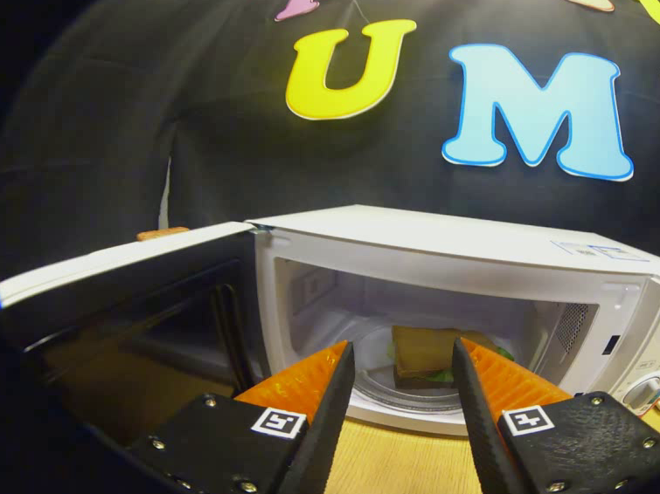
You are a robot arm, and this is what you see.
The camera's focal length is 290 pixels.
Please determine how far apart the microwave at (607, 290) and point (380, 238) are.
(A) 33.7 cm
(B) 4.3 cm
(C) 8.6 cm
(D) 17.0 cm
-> (D)
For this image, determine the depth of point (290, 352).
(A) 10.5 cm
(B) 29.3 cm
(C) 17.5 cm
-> (B)
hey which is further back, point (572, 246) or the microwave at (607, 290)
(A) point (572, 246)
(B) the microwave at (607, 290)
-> (A)
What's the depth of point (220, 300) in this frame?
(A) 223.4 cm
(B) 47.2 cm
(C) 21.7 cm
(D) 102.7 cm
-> (C)
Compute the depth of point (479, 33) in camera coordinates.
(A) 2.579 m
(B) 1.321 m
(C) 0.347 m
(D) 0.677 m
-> (C)
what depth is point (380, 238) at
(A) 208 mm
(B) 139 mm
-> (A)
